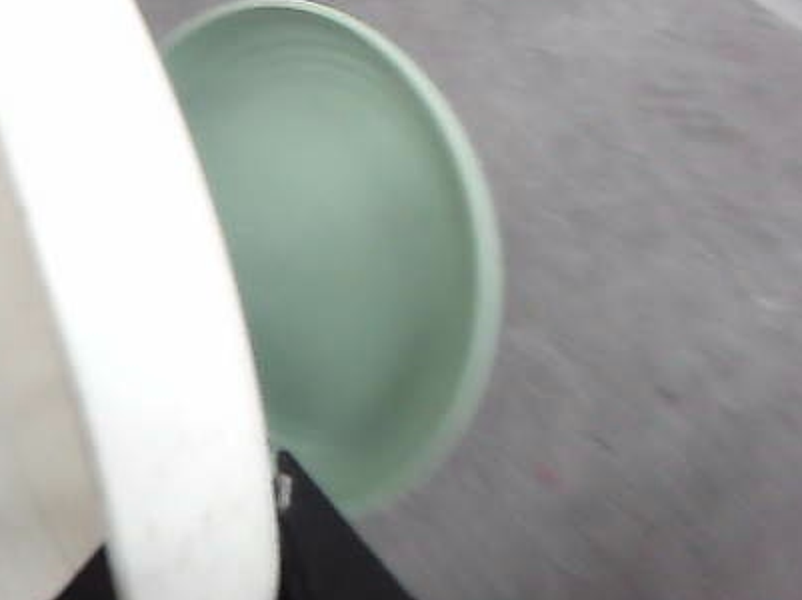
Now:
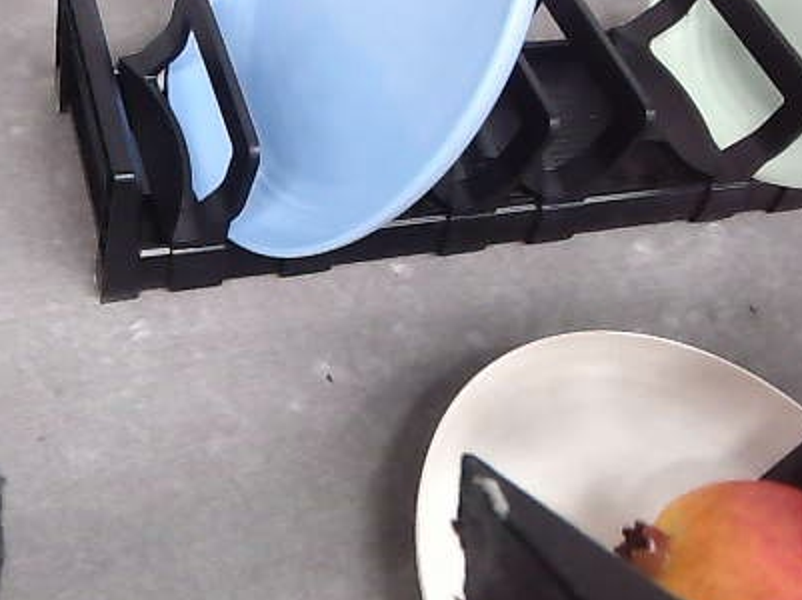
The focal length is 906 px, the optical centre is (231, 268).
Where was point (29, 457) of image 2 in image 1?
out of view
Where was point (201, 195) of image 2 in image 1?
out of view
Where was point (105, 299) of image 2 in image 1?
out of view
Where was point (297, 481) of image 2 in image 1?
out of view
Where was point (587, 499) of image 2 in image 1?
out of view
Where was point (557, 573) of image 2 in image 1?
on the gripper
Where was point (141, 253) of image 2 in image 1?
out of view
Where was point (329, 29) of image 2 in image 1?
out of view
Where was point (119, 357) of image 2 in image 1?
out of view
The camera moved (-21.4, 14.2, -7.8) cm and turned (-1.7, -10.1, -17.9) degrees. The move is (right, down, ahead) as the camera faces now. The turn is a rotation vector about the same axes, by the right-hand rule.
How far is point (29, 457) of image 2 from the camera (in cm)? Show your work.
Same point in image 1: out of view, so can't triangulate
Estimated depth ~ 33.4 cm
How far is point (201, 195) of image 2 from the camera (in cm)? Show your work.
Same point in image 1: out of view, so can't triangulate
Estimated depth ~ 38.3 cm
